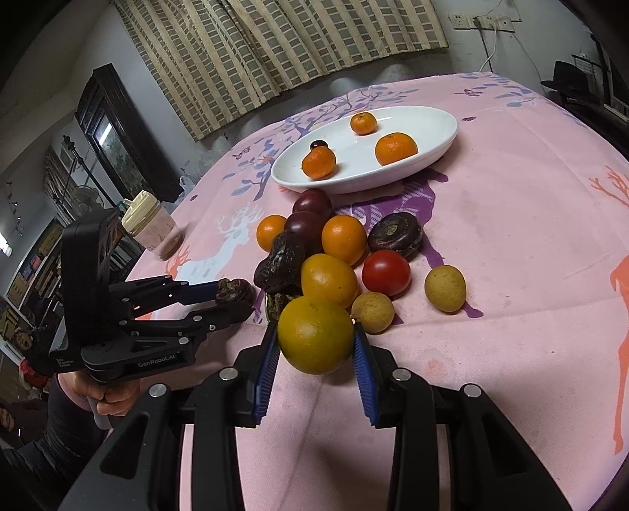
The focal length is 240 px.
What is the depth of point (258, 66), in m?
0.734
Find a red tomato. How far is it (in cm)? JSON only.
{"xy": [385, 272], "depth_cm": 14.1}
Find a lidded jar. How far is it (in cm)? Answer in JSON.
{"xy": [151, 230], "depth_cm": 34.1}
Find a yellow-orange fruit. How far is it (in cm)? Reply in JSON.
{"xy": [315, 340], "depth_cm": 10.0}
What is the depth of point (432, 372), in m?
0.109
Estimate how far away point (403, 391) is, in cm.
6.7
